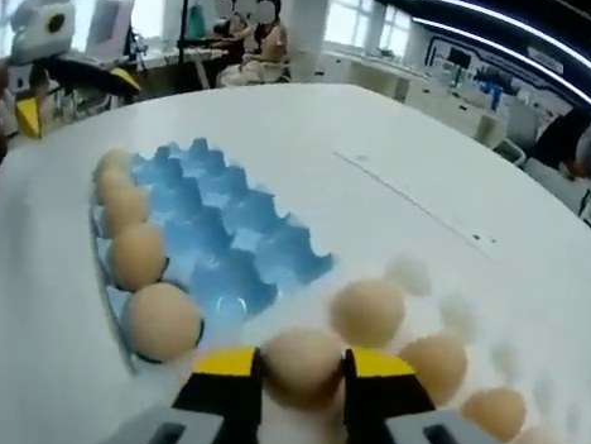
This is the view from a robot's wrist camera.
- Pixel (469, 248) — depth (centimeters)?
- about 25.6 centimeters
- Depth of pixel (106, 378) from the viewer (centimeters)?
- about 11.2 centimeters
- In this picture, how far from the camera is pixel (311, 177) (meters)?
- about 0.321 meters
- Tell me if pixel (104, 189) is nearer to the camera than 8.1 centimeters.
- no
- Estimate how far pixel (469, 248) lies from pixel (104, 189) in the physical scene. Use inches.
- about 14.6 inches
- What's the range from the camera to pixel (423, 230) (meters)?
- about 0.269 meters
